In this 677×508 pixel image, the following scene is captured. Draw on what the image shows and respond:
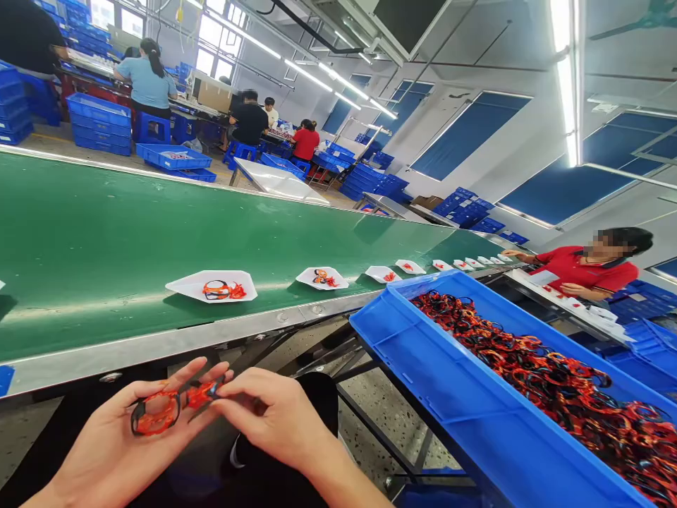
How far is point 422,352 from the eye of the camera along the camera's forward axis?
372 millimetres

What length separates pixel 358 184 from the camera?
466.2cm

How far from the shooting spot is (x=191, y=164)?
2.073 m

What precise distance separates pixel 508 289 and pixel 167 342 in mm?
2090

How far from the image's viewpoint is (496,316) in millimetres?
654

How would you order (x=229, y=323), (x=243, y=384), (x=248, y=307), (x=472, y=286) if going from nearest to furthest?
(x=243, y=384), (x=229, y=323), (x=248, y=307), (x=472, y=286)

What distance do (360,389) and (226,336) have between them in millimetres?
1130

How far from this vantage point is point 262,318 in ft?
1.119

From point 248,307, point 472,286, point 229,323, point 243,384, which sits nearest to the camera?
point 243,384

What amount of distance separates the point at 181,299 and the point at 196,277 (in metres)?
0.058

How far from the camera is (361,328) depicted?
0.433 m

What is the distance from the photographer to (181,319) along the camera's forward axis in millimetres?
279

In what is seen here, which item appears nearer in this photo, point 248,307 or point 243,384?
point 243,384

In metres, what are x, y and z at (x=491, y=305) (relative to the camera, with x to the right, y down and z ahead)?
(0.383, 0.176, 0.659)

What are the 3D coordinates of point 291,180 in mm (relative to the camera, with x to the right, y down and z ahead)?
(-1180, -2376, 5288)

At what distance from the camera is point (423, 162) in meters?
7.967

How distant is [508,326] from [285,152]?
17.818 ft

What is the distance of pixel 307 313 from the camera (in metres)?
0.399

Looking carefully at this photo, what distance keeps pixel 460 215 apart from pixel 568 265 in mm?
5372

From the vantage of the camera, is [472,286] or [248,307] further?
[472,286]

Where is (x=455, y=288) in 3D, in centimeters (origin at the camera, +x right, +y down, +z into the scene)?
(31.4, 13.0, 69.1)

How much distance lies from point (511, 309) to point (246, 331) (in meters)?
0.645
